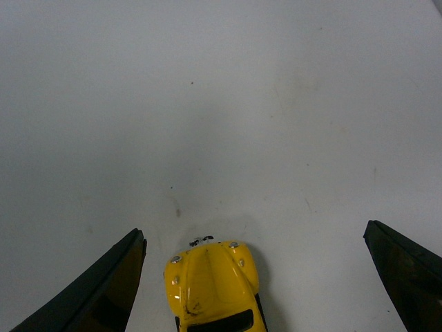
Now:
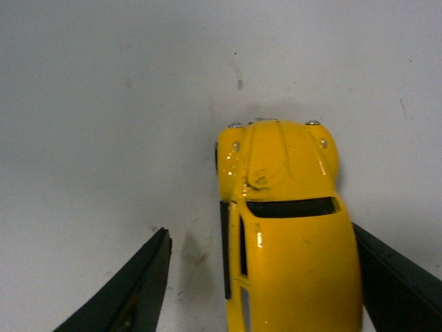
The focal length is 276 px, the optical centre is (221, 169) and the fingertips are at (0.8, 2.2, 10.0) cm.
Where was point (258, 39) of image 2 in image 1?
[188, 172]
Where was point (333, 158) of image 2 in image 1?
[252, 272]
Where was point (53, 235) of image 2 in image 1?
out of view
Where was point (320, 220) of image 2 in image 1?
out of view
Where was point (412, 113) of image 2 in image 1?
[315, 207]
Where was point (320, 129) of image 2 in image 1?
[240, 250]
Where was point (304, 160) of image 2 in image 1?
[225, 284]
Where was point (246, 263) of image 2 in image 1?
out of view
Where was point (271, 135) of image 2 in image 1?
[201, 267]
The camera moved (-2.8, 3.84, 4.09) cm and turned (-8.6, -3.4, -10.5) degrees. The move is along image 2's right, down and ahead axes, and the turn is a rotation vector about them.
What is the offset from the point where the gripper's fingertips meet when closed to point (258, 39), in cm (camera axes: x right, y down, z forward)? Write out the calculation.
Match in image 1: (188, 172)
Lens distortion: small
Corrected for the turn = (188, 172) rotated by (8.6, 3.4, 10.5) degrees = (208, 126)
Disparity in y = 126 - 39 = 87 px
Pixels from centre = 126 - 169 = -43 px
Depth = (focal length * move down - pixels from centre * move ahead) / disparity = (276 * 3.84 - (-43) * 4.09) / 87 = (1059.84 - (-175.87)) / 87 = 1235.71 / 87 = 14.2 cm
Right of the camera = (x - centre x) * depth / focal length = (258 - 221) * 14.2 / 276 = 1.9 cm
Down from the camera = (y - centre y) * depth / focal length = (39 - 169) * 14.2 / 276 = -6.7 cm
From the fingertips = (right, down, depth) - fingertips = (1.9, -6.7, 14.2) - (0.8, 2.2, 10.0) = (1.1, -8.9, 4.2) cm
Between the fingers? no
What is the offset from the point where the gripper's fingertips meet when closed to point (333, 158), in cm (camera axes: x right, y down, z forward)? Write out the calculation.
Match in image 1: (252, 272)
Lens distortion: small
Corrected for the turn = (252, 272) rotated by (8.6, 3.4, 10.5) degrees = (252, 233)
Disparity in x = 252 - 333 = -81 px
Pixels from centre = 252 - 221 = 31 px
Depth = (focal length * move right - pixels from centre * move ahead) / disparity = (276 * (-2.8) - 31 * 4.09) / (-81) = (-772.8 - 126.79) / (-81) = -899.59 / (-81) = 11.1 cm
Right of the camera = (x - centre x) * depth / focal length = (333 - 221) * 11.1 / 276 = 4.5 cm
Down from the camera = (y - centre y) * depth / focal length = (158 - 169) * 11.1 / 276 = -0.4 cm
From the fingertips = (right, down, depth) - fingertips = (4.5, -0.4, 11.1) - (0.8, 2.2, 10.0) = (3.7, -2.6, 1.1) cm
Between the fingers? no
